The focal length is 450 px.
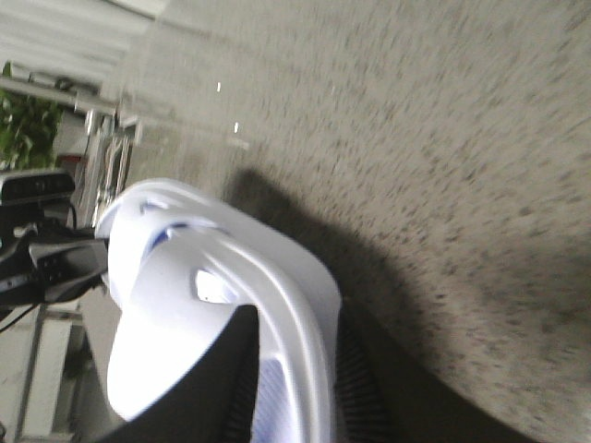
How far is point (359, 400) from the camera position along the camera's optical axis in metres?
0.092

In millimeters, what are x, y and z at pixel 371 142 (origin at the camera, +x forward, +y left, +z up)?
(235, -38, 36)

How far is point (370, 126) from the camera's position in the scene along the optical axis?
23.8 cm

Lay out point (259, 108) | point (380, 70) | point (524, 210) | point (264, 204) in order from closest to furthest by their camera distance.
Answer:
point (524, 210)
point (380, 70)
point (264, 204)
point (259, 108)

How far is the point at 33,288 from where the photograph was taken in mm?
349

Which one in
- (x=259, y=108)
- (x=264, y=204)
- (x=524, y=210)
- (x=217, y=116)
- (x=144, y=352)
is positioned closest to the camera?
(x=524, y=210)

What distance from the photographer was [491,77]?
0.177 m

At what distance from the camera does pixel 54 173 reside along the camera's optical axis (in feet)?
1.367

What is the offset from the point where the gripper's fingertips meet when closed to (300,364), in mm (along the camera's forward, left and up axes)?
(36, 0, -20)

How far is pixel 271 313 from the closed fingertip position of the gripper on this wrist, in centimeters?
5.0

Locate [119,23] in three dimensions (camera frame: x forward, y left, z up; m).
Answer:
(0.909, 0.358, 0.376)

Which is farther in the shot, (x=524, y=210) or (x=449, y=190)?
(x=449, y=190)

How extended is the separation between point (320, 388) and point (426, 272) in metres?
0.070

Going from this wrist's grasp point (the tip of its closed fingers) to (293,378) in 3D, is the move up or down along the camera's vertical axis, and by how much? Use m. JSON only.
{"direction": "down", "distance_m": 0.024}

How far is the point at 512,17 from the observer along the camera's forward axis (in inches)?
6.81

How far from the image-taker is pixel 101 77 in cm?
141.3

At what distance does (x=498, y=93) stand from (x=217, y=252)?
0.133 m

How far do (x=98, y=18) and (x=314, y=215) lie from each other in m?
0.836

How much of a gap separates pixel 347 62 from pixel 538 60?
124 millimetres

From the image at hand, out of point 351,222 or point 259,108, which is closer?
point 351,222

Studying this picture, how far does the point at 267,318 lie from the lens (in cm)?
16.5

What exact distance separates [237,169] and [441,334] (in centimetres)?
25.1

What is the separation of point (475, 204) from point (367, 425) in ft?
0.373

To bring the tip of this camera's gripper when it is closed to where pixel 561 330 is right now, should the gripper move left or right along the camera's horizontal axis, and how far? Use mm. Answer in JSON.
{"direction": "right", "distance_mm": 81}

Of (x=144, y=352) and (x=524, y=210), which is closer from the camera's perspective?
(x=524, y=210)

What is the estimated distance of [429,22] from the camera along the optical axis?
0.211 meters

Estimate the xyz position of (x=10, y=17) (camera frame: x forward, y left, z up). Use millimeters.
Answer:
(975, 619, 416)
